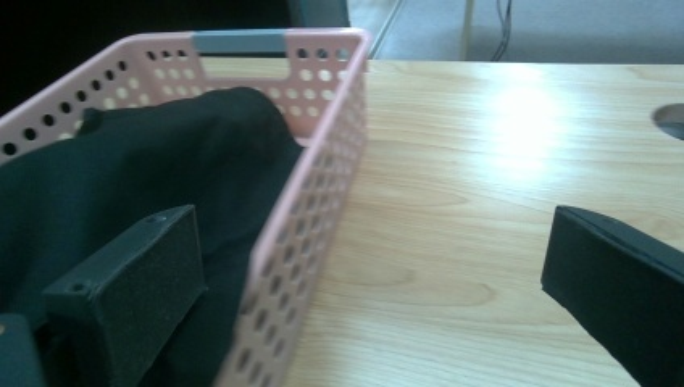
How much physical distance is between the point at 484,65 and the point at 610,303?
1.040ft

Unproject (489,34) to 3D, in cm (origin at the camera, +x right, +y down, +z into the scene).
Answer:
(61.8, -66.3, 144.2)

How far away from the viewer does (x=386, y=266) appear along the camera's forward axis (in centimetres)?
20.3

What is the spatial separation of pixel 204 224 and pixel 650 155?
0.285 m

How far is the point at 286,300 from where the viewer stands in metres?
0.157

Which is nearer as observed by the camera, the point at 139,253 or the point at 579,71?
the point at 139,253

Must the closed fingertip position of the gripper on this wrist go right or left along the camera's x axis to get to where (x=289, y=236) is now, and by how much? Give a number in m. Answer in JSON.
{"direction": "left", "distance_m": 0.030}

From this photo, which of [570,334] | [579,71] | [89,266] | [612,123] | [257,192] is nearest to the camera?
[89,266]

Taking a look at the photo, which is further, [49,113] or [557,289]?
[49,113]

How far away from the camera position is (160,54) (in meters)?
0.280

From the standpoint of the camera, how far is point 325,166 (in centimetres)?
17.9

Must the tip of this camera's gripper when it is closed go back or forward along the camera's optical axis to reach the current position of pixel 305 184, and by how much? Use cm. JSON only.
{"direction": "forward", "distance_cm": 3.8}

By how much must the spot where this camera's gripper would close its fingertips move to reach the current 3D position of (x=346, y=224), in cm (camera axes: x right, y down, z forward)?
(-0.5, 1.2, 11.5)

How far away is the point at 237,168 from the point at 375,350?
0.419 ft

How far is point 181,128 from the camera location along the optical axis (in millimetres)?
192

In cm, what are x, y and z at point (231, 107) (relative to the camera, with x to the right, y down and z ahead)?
(-7.0, -5.6, 22.4)

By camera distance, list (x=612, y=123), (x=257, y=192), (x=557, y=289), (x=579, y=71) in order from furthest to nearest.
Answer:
1. (x=579, y=71)
2. (x=612, y=123)
3. (x=257, y=192)
4. (x=557, y=289)

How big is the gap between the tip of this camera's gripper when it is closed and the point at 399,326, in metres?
0.091

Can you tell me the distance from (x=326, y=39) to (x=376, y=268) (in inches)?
6.06

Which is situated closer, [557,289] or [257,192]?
[557,289]

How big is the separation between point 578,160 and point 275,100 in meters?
0.222

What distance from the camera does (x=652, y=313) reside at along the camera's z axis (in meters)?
0.061

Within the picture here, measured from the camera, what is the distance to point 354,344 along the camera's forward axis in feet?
0.575

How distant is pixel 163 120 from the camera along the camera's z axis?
0.633 feet

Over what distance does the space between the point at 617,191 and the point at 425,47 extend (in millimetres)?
1474

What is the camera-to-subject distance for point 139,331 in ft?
0.209

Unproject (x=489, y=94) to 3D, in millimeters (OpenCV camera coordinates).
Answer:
(129, -87, 302)
